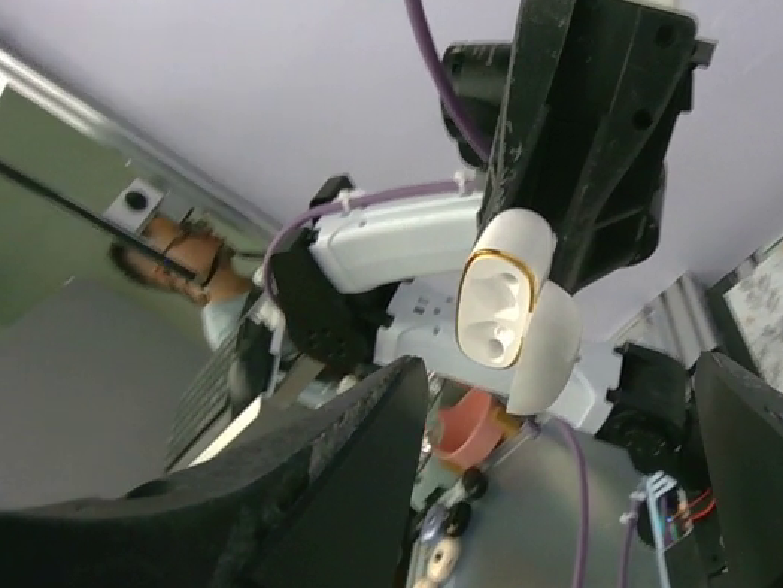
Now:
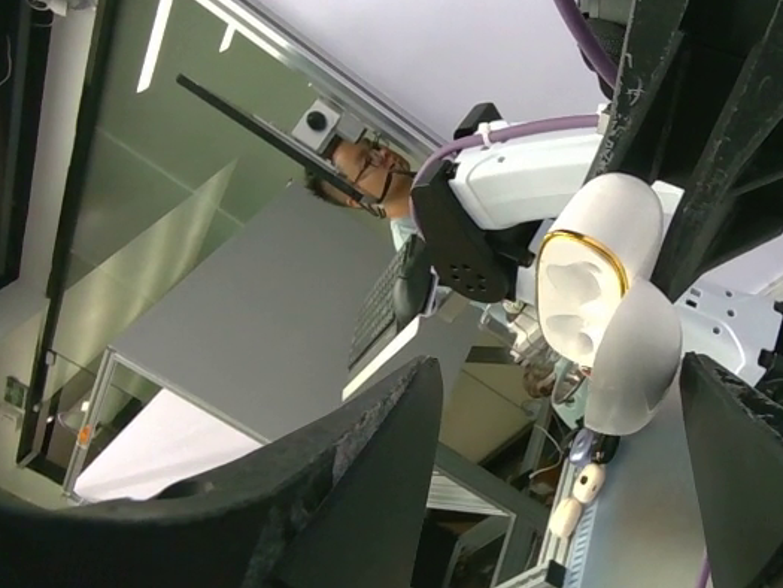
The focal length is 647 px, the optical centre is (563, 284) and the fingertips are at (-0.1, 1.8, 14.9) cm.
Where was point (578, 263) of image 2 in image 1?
[496, 276]
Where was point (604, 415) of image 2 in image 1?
[532, 396]
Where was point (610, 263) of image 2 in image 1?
[524, 271]
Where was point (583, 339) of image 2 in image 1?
[494, 344]
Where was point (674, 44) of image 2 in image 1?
[543, 115]
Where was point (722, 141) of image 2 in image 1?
[587, 185]
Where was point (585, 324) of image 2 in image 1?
[497, 330]
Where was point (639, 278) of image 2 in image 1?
[547, 283]
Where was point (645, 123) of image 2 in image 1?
[526, 174]
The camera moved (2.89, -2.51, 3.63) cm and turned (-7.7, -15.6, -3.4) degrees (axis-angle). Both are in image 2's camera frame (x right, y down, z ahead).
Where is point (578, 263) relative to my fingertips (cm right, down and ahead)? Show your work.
Same point in image 1: (496, 276)
Lens distortion: small
Corrected for the turn = (496, 276) rotated by (7.7, 15.6, 3.4) degrees = (677, 189)
Shift in x = 677 - 578 = 99 px
Pixels from centre = 677 - 563 = 114 px
Depth = (focal length · move right - pixels from centre · move ahead) / shift = (647 · 2.89 - 114 · 3.63) / 99 = (1869.83 - 413.82) / 99 = 1456.01 / 99 = 14.7 cm
Right of the camera = (x - centre x) · depth / focal length = (578 - 563) · 14.7 / 647 = 0.3 cm
Down from the camera = (y - centre y) · depth / focal length = (263 - 284) · 14.7 / 647 = -0.5 cm
From the fingertips = (right, down, depth) - fingertips = (0.3, -0.5, 14.7) - (-0.1, 1.8, 14.9) = (0.4, -2.3, -0.2) cm
Between the fingers? no
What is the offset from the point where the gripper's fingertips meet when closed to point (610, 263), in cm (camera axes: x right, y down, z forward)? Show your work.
Same point in image 1: (524, 271)
Lens distortion: small
Corrected for the turn = (524, 271) rotated by (7.7, 15.6, 3.4) degrees = (707, 185)
Shift in x = 707 - 610 = 97 px
Pixels from centre = 707 - 563 = 144 px
Depth = (focal length · move right - pixels from centre · move ahead) / shift = (647 · 2.89 - 144 · 3.63) / 97 = (1869.83 - 522.72) / 97 = 1347.11 / 97 = 13.9 cm
Right of the camera = (x - centre x) · depth / focal length = (610 - 563) · 13.9 / 647 = 1.0 cm
Down from the camera = (y - centre y) · depth / focal length = (263 - 284) · 13.9 / 647 = -0.5 cm
From the fingertips = (right, down, depth) - fingertips = (1.0, -0.5, 13.9) - (-0.1, 1.8, 14.9) = (1.1, -2.3, -1.0) cm
Between the fingers? no
